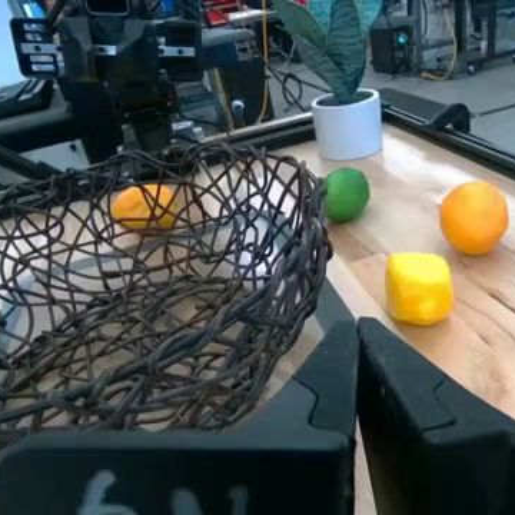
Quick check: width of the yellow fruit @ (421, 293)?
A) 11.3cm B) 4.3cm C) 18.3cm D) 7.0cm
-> B
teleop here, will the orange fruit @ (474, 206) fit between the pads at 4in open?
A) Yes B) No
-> A
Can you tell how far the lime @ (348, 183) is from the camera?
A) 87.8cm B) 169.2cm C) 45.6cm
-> C
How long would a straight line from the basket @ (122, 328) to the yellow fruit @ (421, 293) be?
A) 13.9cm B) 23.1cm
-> B
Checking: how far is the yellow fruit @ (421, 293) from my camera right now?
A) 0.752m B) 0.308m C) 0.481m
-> B
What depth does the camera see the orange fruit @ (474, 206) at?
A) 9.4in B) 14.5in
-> B
